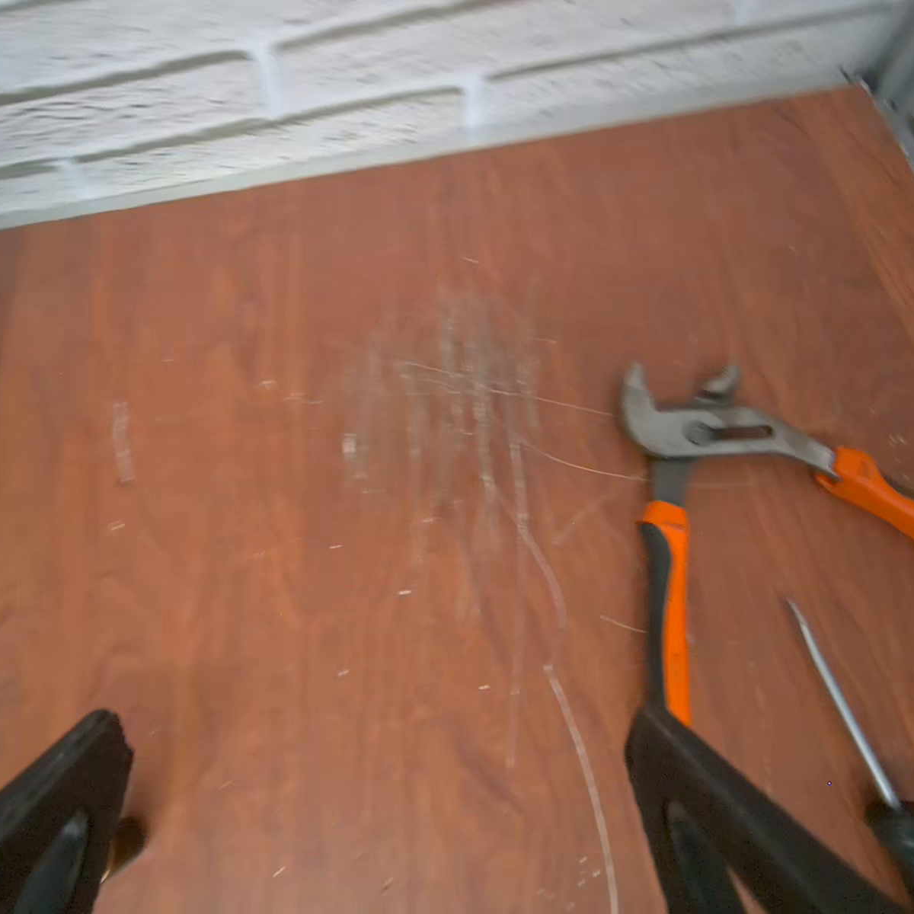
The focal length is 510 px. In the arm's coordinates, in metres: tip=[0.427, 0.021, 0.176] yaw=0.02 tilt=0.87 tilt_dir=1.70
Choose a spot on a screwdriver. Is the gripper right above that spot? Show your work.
Screwdriver: at (905, 823)
Going straight down, the gripper lands at: (429, 705)
Offset right in the picture: about 0.179 m
Offset up in the picture: about -0.035 m
Picture right, in the arm's axes = (cos(yaw), sin(yaw)) = (cos(0.02), sin(0.02)) = (1.000, 0.020)
Picture up, in the arm's axes = (-sin(yaw), cos(yaw)) = (-0.020, 1.000)
Move = offset right * picture right + offset up * picture up = 0.179 * (1.000, 0.020) + (-0.035) * (-0.020, 1.000) = (0.180, -0.031) m
Target = tip + move = (0.427, 0.021) + (0.180, -0.031) = (0.607, -0.010) m
Distance to move = sqrt(0.180^2 + (-0.031)^2) = 0.183 m
Lined up (within 0.02 m)? 0.183 >= 0.02, so no
